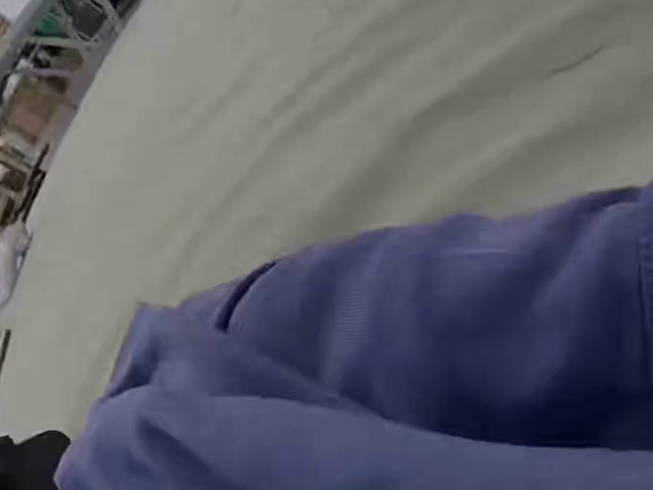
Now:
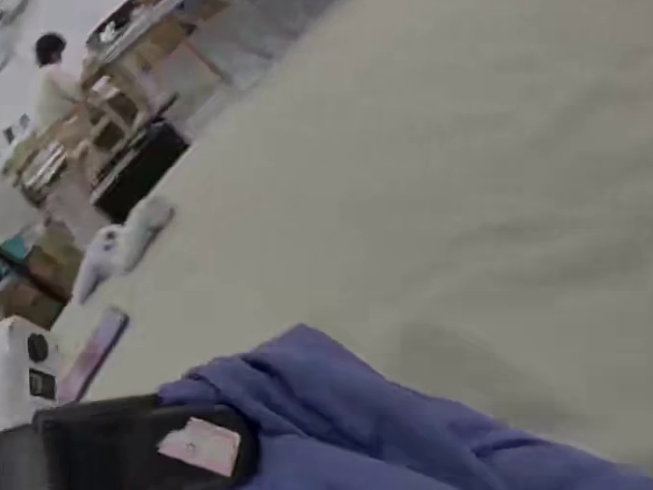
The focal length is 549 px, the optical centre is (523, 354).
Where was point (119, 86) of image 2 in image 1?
[7, 165]
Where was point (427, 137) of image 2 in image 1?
[162, 74]
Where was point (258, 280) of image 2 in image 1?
[68, 243]
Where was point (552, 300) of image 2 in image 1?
[197, 137]
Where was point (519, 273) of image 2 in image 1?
[184, 132]
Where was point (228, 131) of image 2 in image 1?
[72, 143]
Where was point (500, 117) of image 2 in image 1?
[203, 30]
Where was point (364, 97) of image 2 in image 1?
[137, 69]
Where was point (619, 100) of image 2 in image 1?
out of view
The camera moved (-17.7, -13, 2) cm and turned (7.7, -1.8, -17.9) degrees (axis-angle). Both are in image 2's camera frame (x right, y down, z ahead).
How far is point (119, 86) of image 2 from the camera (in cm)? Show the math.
In image 1: (7, 165)
Lens distortion: too large to triangulate
Depth by eye ≈ 280.3 cm
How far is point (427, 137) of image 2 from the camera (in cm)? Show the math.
In image 1: (162, 74)
Lens distortion: too large to triangulate
Depth by eye ≈ 48.2 cm
